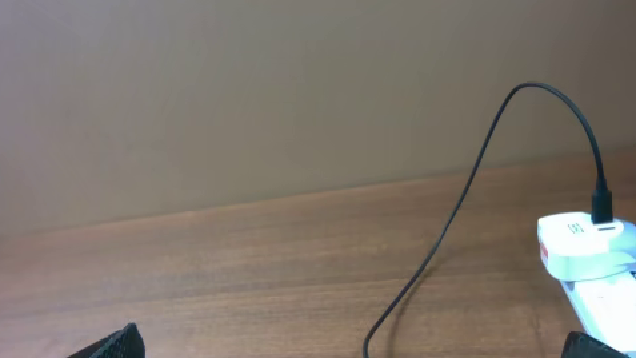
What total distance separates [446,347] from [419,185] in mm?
301

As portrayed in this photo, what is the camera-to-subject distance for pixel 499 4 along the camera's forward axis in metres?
0.512

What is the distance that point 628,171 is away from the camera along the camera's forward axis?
48.6cm

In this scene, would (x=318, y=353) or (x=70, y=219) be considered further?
(x=70, y=219)

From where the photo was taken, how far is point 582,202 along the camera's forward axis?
1.486 feet

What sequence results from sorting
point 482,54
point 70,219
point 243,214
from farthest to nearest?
1. point 70,219
2. point 243,214
3. point 482,54

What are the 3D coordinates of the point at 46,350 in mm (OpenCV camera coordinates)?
(-279, 177, 459)

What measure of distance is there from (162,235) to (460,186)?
0.434 metres

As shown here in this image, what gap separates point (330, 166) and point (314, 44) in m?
0.173

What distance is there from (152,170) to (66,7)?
9.83 inches

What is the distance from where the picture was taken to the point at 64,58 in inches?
25.75

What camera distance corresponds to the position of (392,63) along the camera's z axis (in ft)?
1.855

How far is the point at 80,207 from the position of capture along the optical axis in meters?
0.766

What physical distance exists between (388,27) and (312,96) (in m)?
0.137

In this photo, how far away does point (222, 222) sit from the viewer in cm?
64.3

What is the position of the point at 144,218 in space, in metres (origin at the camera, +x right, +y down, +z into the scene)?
(-0.286, 0.066, 0.740)

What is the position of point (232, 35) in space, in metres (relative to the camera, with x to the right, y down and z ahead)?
(-0.112, -0.191, 0.592)

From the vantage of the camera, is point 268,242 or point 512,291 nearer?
point 512,291

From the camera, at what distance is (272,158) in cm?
65.8

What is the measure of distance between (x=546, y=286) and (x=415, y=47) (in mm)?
336

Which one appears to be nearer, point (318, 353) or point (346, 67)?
point (318, 353)

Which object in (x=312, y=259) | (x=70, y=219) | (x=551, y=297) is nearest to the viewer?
(x=551, y=297)

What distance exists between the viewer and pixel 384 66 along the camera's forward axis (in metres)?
0.569
